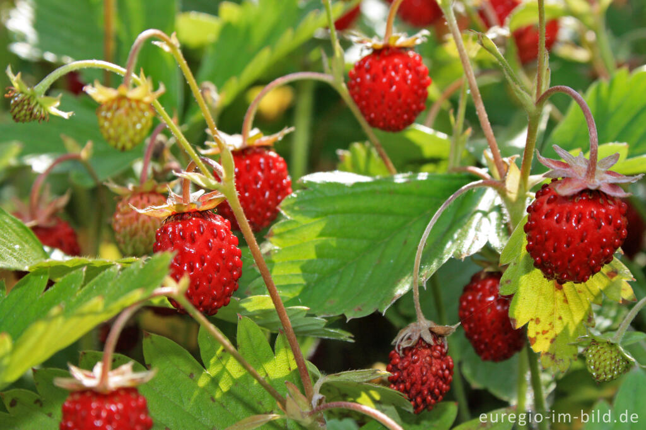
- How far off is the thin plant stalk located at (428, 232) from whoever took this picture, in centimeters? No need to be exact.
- About 15 centimeters.
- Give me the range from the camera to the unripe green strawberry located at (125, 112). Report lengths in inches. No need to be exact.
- About 6 inches.
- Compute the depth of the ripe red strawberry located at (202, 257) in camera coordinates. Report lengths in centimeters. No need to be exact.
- About 14 centimeters.
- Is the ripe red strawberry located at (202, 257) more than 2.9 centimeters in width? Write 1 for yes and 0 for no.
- 0
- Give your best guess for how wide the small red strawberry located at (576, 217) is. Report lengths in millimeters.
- About 13 millimeters.
